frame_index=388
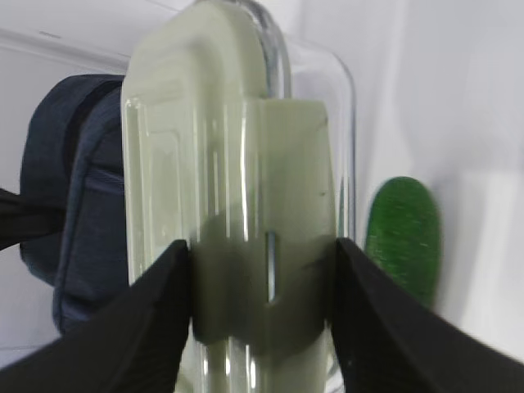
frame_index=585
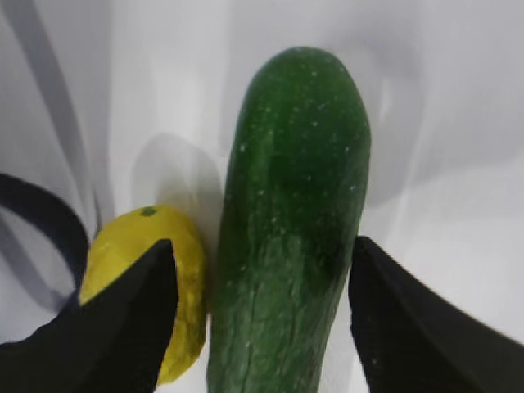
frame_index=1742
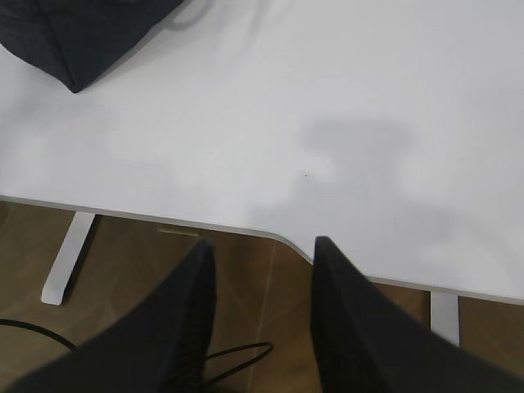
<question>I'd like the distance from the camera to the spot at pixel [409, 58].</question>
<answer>42.3 centimetres</answer>
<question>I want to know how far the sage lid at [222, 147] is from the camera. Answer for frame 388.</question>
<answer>9.9 centimetres</answer>
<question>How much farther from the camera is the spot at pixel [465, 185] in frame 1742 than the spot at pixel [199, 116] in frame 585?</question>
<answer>17.2 centimetres</answer>
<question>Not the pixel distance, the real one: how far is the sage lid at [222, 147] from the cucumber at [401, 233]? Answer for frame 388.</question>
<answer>16.9 centimetres</answer>
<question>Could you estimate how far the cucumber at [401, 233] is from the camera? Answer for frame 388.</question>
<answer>23.5 centimetres</answer>
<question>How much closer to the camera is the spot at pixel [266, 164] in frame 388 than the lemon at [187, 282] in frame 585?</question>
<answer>7.7 centimetres</answer>
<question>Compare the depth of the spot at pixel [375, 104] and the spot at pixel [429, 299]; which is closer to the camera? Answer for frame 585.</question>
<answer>the spot at pixel [429, 299]</answer>
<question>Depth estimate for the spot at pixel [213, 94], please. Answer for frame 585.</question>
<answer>17.5 centimetres</answer>
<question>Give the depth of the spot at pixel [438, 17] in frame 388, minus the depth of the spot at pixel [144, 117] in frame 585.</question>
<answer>8.7 centimetres</answer>
